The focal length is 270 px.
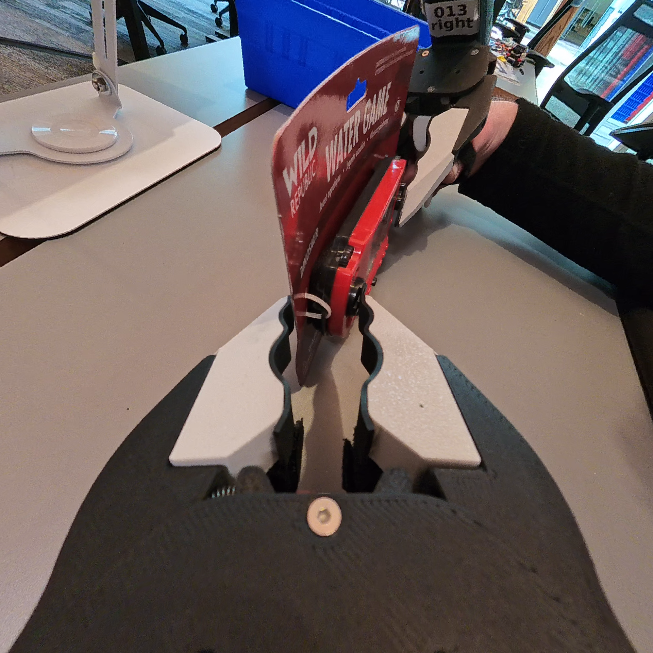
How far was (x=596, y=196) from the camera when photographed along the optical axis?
0.940ft

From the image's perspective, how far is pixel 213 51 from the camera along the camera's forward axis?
0.441 m

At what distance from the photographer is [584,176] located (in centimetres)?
28.3

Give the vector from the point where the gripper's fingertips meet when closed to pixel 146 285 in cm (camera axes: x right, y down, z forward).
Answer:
(-13.0, -1.4, 4.6)

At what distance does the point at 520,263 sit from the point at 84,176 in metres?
0.448

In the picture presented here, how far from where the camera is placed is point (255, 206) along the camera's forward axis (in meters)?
0.270

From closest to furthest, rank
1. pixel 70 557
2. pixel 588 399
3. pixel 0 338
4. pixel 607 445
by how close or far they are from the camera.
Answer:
pixel 70 557 < pixel 0 338 < pixel 607 445 < pixel 588 399

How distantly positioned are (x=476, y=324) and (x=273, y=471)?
0.213m

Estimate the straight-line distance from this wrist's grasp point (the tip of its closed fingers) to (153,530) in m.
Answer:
0.119

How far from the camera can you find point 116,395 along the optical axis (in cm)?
15.7

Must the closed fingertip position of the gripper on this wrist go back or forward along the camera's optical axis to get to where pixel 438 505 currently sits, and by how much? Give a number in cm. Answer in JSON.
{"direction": "back", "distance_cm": 10.1}

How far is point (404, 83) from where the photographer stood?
0.565 ft

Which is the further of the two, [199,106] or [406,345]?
[199,106]

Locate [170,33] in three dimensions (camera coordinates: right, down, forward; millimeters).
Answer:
(-1273, -2394, 2241)

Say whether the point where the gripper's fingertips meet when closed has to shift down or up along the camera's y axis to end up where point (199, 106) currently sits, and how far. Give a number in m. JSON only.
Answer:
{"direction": "up", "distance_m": 0.260}

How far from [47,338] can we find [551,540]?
240 millimetres

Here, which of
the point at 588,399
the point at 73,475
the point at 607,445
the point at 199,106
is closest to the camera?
the point at 73,475

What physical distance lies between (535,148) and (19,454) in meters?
0.466

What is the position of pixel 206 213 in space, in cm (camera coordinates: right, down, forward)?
(-10.9, -10.3, 24.9)

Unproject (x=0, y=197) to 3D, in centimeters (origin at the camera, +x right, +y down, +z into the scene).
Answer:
(-24.2, -9.6, 20.4)

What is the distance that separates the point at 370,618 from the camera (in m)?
0.039

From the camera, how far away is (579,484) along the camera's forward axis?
194mm

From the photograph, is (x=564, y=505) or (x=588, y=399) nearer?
(x=564, y=505)

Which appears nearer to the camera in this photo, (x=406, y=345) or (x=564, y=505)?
(x=564, y=505)

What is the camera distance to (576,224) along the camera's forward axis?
306mm

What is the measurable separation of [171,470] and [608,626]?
0.261ft

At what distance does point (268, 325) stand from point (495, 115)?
1.064 ft
